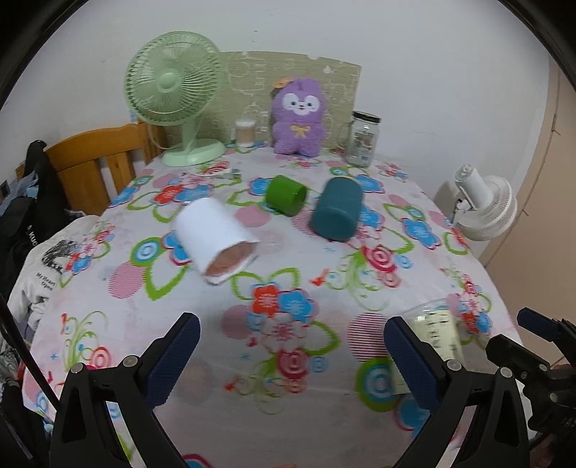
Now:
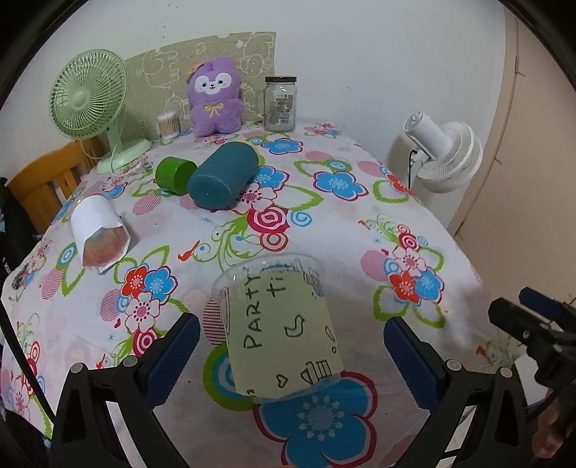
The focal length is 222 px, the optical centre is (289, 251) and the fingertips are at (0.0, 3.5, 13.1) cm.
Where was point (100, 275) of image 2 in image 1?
[213, 286]
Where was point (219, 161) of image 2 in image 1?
[343, 196]
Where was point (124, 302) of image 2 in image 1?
[257, 321]
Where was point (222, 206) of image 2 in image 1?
[340, 238]
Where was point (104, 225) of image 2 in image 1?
[245, 239]
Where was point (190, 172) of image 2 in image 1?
[303, 196]
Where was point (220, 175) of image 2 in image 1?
[349, 212]
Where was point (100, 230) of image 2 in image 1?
[240, 243]
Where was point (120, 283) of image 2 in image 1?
[245, 299]
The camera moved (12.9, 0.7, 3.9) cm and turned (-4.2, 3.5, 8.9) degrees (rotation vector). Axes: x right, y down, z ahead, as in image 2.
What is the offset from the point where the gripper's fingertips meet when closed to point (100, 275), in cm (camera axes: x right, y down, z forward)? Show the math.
In image 1: (213, 286)
Lens distortion: too large to triangulate
Depth ≈ 18.8 cm
Right of the camera ≈ -22.2 cm
Down from the camera ≈ 2.8 cm
Offset = (right, down, depth) - fingertips = (-22.2, 2.8, 18.8) - (0.0, 3.5, 13.1) = (-22.2, -0.7, 5.7) cm
Is that point where the fingertips would close? no
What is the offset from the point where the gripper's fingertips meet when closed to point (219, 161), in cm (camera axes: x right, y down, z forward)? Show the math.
In image 1: (343, 196)
Lens distortion: too large to triangulate
Depth ≈ 24.8 cm
Right of the camera ≈ -8.6 cm
Down from the camera ≈ -11.1 cm
Offset = (right, down, depth) - fingertips = (-8.6, -11.1, 24.8) - (0.0, 3.5, 13.1) = (-8.6, -14.6, 11.7) cm
Is that point where the fingertips would close? no
